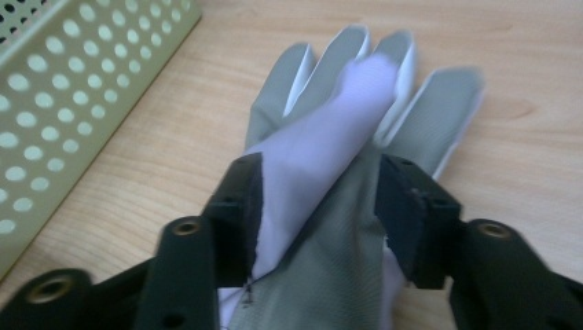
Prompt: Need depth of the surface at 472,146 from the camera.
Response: 16.0 centimeters.

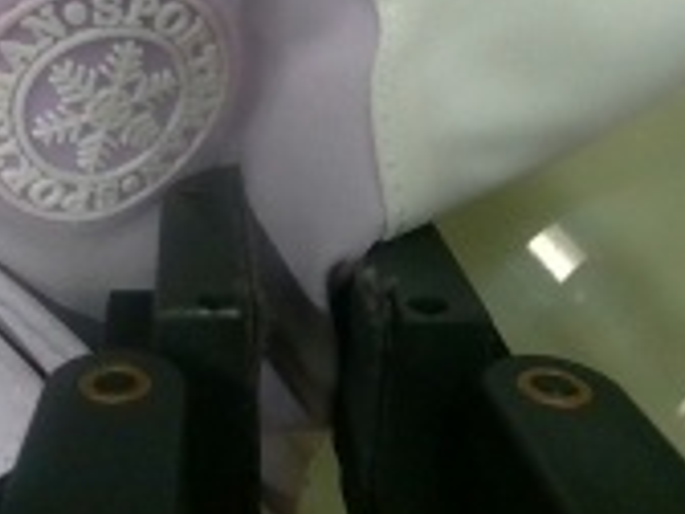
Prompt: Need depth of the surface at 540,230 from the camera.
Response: 16.2 centimeters.

